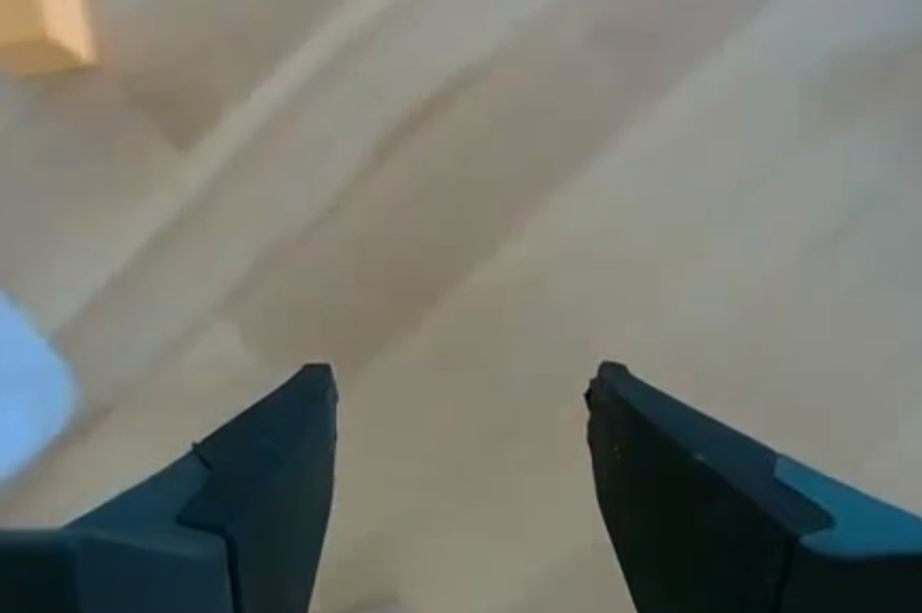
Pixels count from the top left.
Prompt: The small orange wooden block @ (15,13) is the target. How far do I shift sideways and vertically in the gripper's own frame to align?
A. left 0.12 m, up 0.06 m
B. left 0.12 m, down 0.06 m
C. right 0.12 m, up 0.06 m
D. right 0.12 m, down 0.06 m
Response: A

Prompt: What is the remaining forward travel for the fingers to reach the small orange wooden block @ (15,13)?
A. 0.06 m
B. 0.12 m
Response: B

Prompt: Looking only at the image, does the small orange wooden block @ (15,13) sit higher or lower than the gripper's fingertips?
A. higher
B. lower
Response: A

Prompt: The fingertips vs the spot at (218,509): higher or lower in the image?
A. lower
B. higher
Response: B

